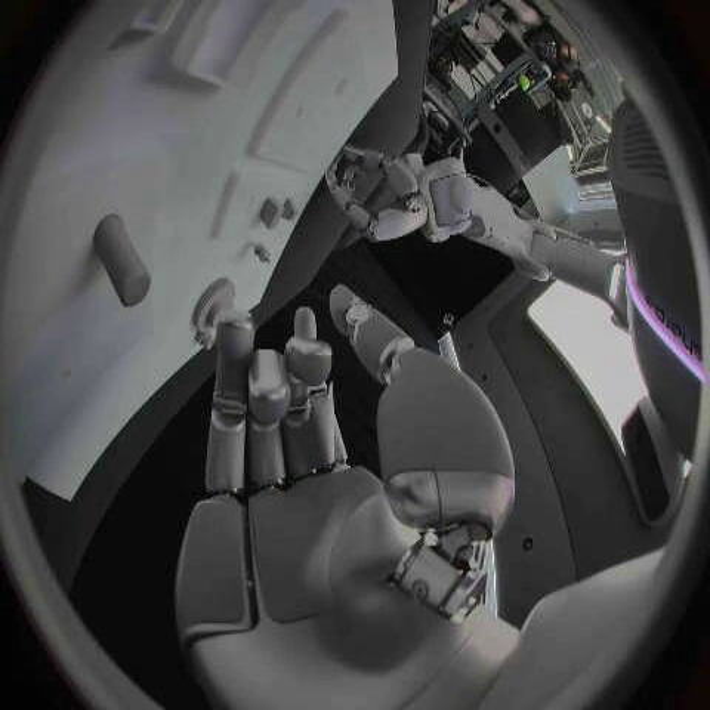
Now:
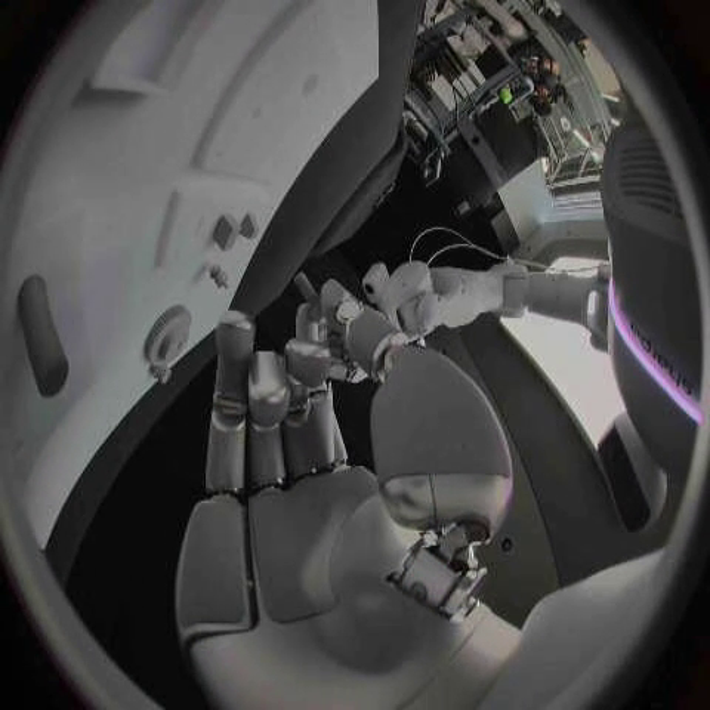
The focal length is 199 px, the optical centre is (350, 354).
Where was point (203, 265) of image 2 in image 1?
[249, 241]
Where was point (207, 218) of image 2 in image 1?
[256, 199]
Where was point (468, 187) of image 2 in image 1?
[492, 175]
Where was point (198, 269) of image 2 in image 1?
[245, 245]
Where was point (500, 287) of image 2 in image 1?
moved
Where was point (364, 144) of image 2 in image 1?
[388, 136]
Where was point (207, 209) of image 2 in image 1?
[257, 191]
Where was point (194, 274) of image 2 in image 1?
[241, 249]
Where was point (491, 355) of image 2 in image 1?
[518, 349]
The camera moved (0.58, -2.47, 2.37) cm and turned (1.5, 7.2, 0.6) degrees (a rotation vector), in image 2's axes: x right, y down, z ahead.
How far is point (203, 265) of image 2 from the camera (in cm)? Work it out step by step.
Match in image 1: (249, 241)
Lens distortion: too large to triangulate
Estimated depth ≈ 16.0 cm
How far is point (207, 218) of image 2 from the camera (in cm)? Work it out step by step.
Match in image 1: (256, 199)
Lens distortion: too large to triangulate
Estimated depth ≈ 12.0 cm
